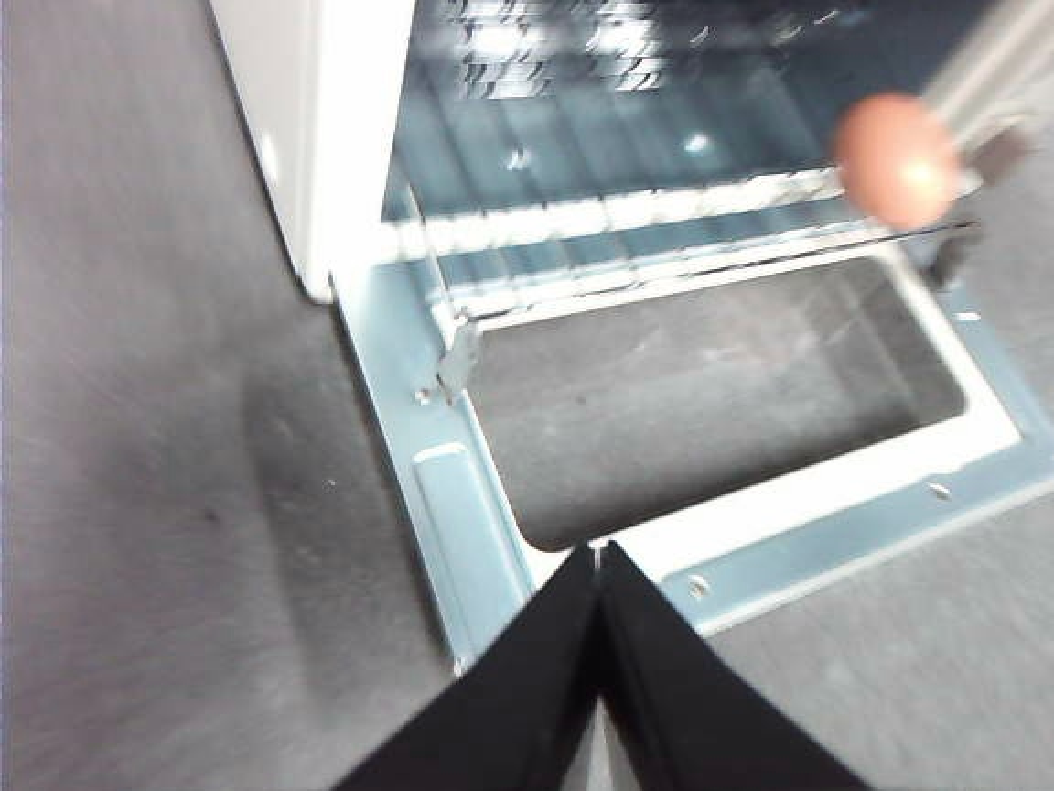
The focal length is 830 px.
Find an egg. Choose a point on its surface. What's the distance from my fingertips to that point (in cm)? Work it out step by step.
Where the fingertips would meet: pixel (605, 563), depth ≈ 12.3 cm
Egg: pixel (897, 156), depth ≈ 36.4 cm
Forward = object depth - fingertip depth = 36.4 - 12.3 = 24.1 cm
Right of the fingertips ≈ 12.9 cm
Down from the fingertips ≈ -12.0 cm
Straight-line distance = √(forward² + right² + down²) = √(24.1² + 12.9² + (-12.0)²) = 29.9 cm
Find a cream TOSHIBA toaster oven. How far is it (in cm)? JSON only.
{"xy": [538, 138], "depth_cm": 40.5}
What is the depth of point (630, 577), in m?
0.105
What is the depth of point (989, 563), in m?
0.389
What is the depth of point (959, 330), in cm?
40.3
